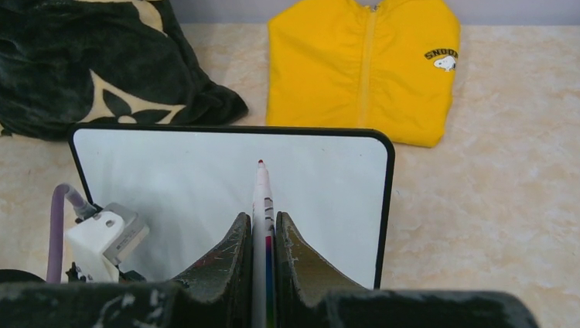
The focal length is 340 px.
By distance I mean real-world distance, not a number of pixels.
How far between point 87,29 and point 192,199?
29.3 centimetres

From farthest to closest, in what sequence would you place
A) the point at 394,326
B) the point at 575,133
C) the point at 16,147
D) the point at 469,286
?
the point at 16,147, the point at 575,133, the point at 469,286, the point at 394,326

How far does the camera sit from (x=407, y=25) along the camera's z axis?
1.735ft

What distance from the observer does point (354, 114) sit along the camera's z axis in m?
0.470

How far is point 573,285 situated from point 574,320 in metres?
0.037

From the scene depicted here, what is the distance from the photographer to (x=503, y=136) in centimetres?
47.4

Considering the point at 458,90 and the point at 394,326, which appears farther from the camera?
the point at 458,90

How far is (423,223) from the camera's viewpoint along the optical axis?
41.9cm

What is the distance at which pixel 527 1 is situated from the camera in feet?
1.846

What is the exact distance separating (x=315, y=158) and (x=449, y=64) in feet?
1.092

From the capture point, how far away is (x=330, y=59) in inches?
20.63

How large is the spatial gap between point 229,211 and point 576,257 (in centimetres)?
38.7

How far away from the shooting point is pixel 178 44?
0.526 meters

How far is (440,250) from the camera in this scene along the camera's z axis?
0.399 meters

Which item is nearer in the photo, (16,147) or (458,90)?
(458,90)

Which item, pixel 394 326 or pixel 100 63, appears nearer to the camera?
pixel 394 326

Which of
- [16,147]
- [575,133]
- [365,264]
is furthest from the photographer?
[16,147]

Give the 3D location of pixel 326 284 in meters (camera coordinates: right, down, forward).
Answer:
(0.008, 0.026, 0.073)

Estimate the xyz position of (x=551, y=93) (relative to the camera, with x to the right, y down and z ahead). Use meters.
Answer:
(0.383, -0.103, 0.504)

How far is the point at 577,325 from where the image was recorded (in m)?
0.345

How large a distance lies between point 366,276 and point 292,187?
0.370 ft

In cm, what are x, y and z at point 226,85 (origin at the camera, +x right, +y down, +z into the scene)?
(-11.3, -13.8, 58.7)

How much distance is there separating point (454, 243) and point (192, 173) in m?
0.314
